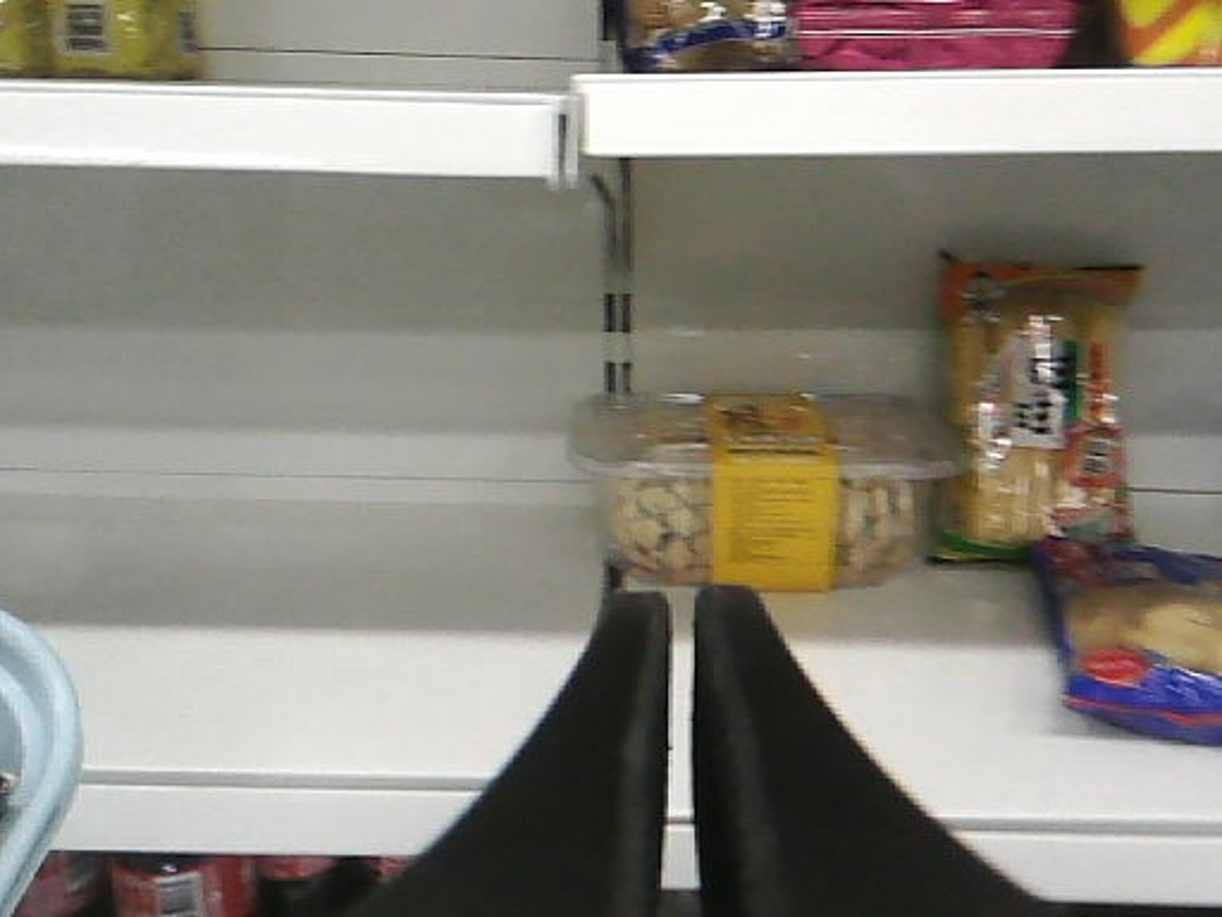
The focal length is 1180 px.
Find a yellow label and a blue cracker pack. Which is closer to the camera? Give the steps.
Yellow label: pixel (774, 450), depth ≈ 69.4 cm
Blue cracker pack: pixel (1165, 653), depth ≈ 57.9 cm
Comparison: 57.9 < 69.4
Answer: blue cracker pack
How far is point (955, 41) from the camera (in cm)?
52.8
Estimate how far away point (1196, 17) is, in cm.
49.6
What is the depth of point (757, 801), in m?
0.079
